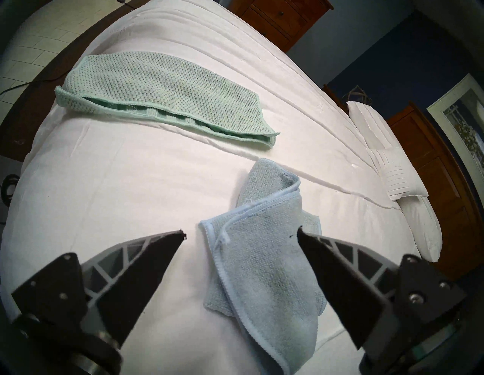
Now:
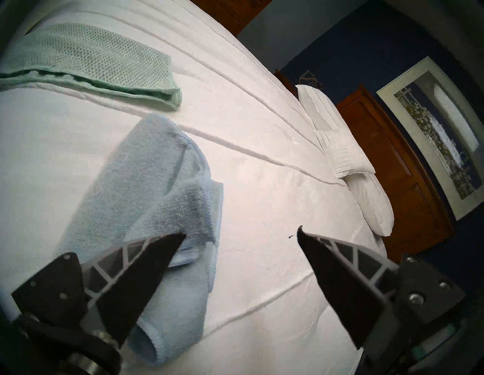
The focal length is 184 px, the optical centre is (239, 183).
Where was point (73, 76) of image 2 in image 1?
[194, 120]
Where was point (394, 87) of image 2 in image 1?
[442, 104]
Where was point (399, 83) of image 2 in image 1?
[447, 100]
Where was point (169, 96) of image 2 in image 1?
[268, 138]
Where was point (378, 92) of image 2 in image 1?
[428, 109]
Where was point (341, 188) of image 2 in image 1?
[396, 212]
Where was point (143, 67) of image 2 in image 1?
[240, 107]
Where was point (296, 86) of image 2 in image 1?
[347, 103]
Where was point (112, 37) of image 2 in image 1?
[210, 76]
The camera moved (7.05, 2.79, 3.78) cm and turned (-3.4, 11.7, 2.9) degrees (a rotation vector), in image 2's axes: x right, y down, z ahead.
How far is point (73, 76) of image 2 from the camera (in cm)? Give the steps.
In image 1: (194, 120)
Lens distortion: too large to triangulate
Estimated depth ≈ 14.2 cm
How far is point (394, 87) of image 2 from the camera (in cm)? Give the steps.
In image 1: (442, 104)
Lens distortion: too large to triangulate
Estimated depth ≈ 153.5 cm
